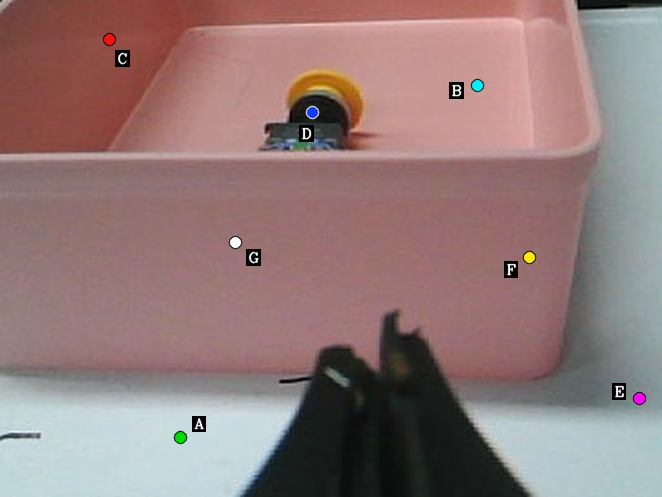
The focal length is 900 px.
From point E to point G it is 5.8 inches.
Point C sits 18.5 inches from the camera.
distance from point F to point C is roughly 11.1 inches
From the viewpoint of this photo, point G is 11.6 inches away.
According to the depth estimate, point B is 19.1 inches from the camera.
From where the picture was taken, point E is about 12.3 inches away.
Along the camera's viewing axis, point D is 16.6 inches out.
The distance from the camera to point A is 12.6 inches.
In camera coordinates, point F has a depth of 11.1 inches.
